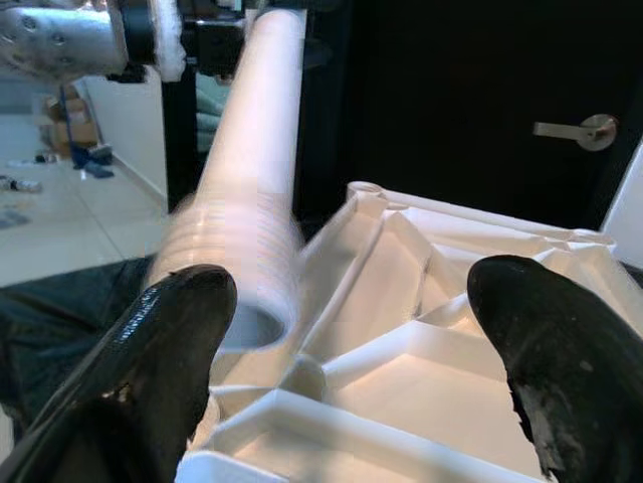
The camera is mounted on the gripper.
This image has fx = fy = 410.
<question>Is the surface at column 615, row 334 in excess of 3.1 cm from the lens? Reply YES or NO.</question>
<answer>YES</answer>
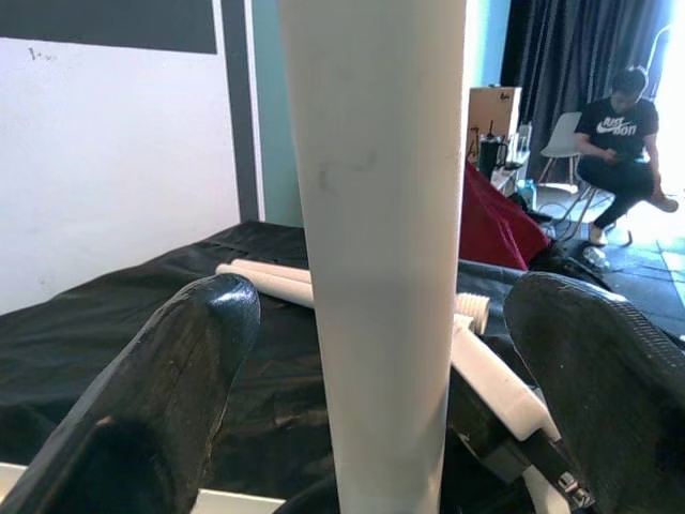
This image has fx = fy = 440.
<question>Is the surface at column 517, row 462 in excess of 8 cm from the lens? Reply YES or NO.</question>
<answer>YES</answer>
